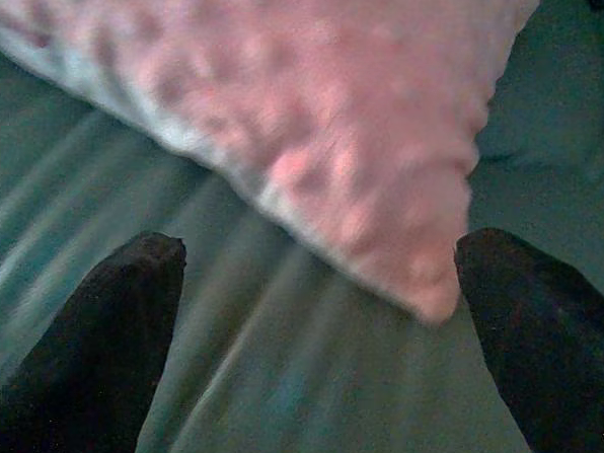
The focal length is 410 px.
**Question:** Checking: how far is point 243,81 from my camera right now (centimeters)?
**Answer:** About 13.1 cm.

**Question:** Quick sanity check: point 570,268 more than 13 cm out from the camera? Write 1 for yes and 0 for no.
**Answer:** 0

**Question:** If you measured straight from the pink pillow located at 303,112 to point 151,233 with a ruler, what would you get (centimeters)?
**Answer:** About 6.4 cm.

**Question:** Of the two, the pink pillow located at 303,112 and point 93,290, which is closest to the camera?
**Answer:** Point 93,290.

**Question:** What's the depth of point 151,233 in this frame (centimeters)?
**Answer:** About 9.2 cm.

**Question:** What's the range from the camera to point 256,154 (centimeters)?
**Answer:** About 13.2 cm.

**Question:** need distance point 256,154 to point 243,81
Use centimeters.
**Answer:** About 2.4 cm.

